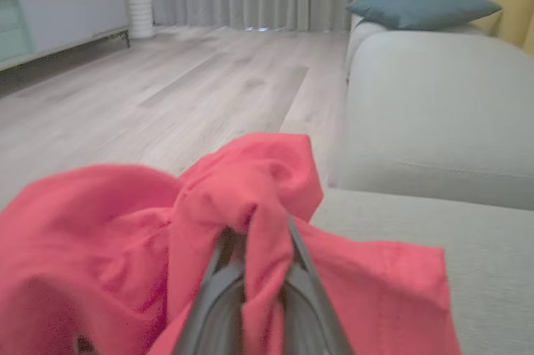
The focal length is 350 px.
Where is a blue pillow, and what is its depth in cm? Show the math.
Location: (427, 8)
Opposite edges: (347, 7), (501, 7)
Size in the image = 501 − 347 = 154 px
Physical size ≈ 64.3 cm
Distance = focal length × physical size / size in the image = 350 × 64.3 / 154 = 146.1 cm
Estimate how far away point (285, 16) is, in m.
3.464
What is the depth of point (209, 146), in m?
1.335
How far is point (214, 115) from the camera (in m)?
1.607
